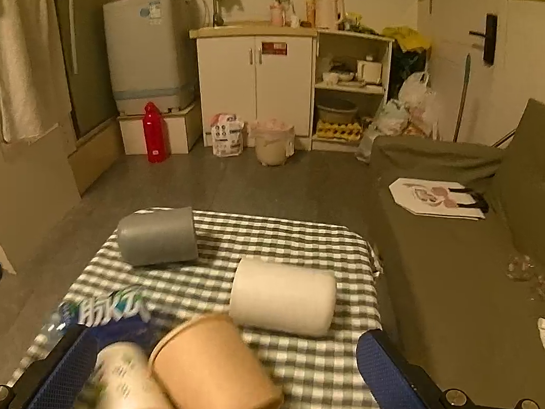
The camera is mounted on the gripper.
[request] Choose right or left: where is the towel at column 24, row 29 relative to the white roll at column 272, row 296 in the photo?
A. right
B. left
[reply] B
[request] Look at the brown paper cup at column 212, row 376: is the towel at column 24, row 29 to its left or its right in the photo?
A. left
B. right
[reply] A
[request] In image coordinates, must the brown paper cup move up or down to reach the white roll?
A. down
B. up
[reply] B
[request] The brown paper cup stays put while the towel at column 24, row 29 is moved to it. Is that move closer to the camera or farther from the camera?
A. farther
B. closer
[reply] B
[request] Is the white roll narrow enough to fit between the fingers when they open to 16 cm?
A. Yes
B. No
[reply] A
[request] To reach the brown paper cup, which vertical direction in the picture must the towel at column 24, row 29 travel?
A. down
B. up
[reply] A
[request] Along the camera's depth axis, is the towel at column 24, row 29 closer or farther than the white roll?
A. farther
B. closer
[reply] A
